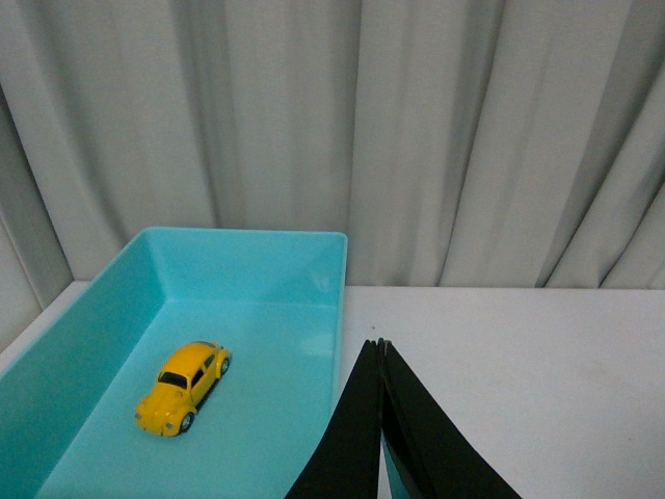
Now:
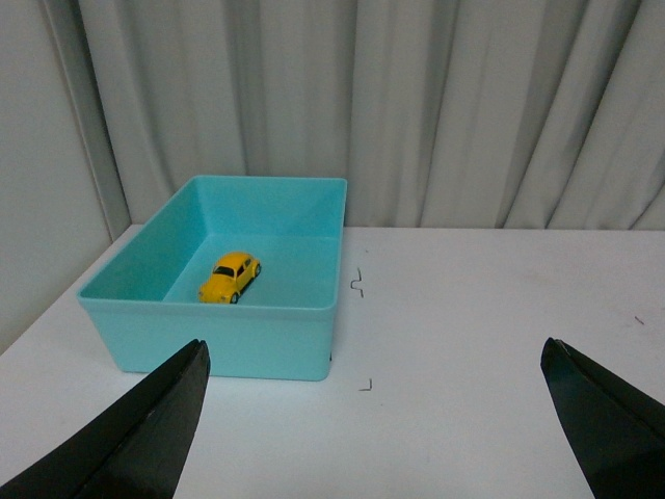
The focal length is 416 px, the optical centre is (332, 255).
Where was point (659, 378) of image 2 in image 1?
out of view
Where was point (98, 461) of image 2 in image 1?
on the gripper
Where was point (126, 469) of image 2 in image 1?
on the gripper
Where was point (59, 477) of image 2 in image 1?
on the gripper
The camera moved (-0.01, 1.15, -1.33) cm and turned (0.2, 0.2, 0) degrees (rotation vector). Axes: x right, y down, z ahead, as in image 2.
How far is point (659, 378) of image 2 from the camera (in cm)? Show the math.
In image 1: out of view, so can't triangulate
Depth by eye ≈ 43.6 cm
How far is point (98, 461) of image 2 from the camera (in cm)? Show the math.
In image 1: it moves with the camera, so can't triangulate
Depth by eye ≈ 6.3 cm
